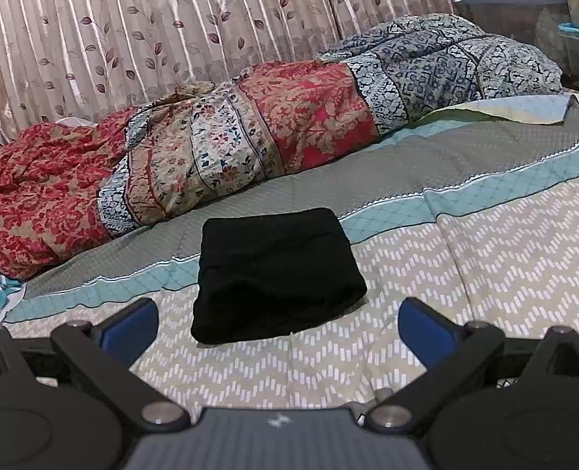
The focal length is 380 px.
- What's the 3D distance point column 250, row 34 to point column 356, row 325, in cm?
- Around 123.1 cm, point to point.
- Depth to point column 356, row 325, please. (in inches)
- Its depth is about 16.6 in.
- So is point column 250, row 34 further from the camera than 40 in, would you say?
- yes
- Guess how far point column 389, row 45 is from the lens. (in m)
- It's about 0.839 m away.
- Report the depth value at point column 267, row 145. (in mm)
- Somewhere near 787 mm.
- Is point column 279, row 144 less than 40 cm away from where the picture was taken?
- no
